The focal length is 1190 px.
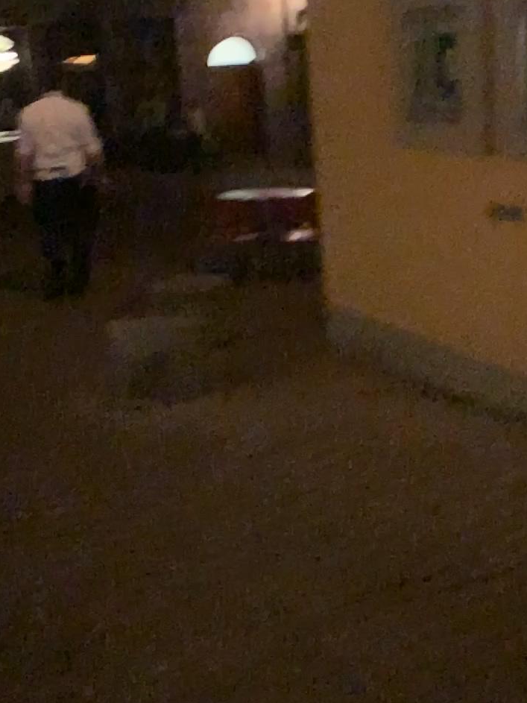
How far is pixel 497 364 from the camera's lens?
4.75 metres

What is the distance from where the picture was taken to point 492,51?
4241 millimetres

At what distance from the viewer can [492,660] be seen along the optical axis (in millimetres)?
3014

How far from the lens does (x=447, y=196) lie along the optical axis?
479cm

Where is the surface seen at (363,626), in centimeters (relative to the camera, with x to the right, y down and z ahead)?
(28, 76, 326)

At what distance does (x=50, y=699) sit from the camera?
117 inches

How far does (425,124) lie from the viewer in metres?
4.74

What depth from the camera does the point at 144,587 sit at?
361 centimetres

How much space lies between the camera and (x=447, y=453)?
4.55 metres

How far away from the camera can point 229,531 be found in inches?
158
